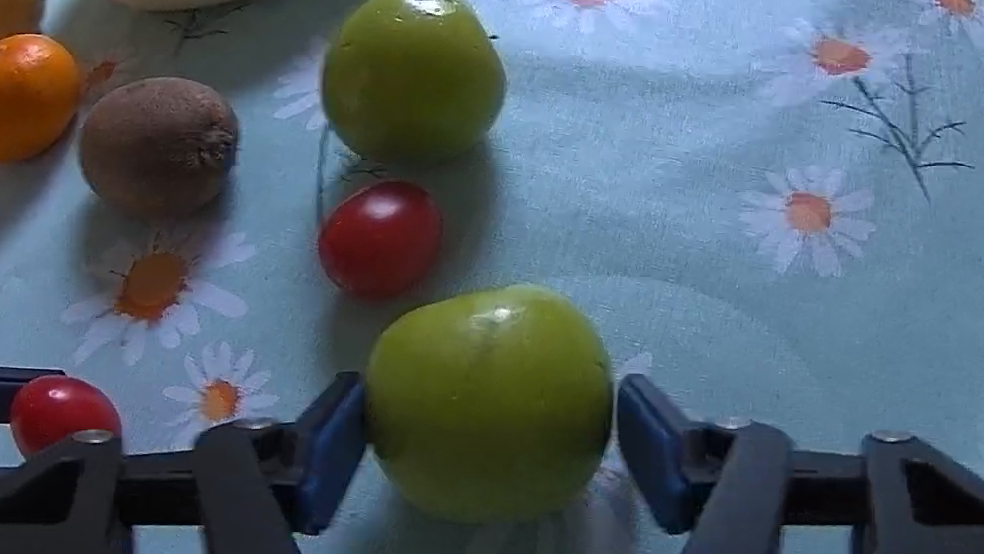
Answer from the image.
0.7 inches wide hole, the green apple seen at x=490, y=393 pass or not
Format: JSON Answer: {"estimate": false}
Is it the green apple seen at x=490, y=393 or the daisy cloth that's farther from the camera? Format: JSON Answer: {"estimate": "daisy cloth"}
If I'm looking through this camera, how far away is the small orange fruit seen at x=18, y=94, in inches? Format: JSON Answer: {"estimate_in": 9.6}
